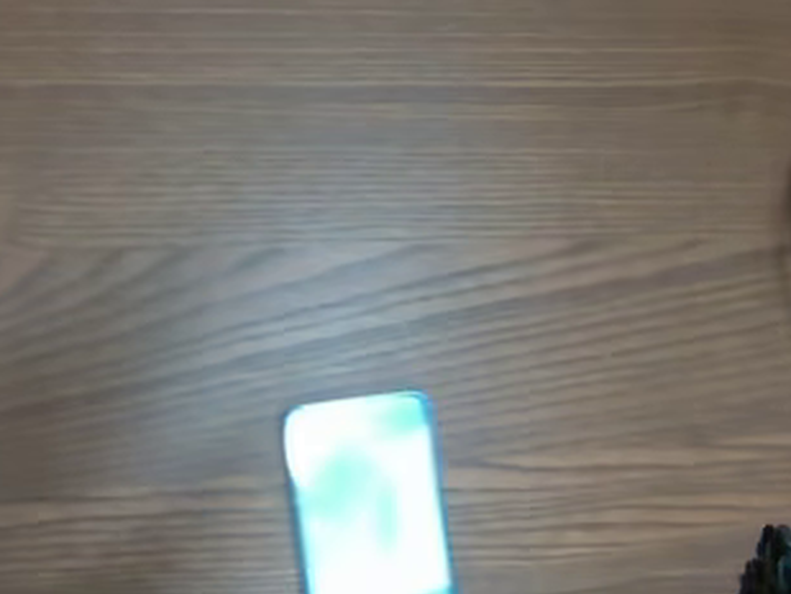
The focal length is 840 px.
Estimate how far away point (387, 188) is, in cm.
46.3
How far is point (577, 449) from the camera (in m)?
0.461
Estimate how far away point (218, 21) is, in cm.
45.9
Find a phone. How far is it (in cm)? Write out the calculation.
Pixel: (359, 441)
Edge pixels: (302, 568), (447, 549)
Size in pixels = √((447 − 302)² + (568 − 549)²) = 146 px
Real size ≈ 7.4 cm
Distance = focal length × real size / size in pixels = 840 × 7.4 / 146 = 42.6 cm
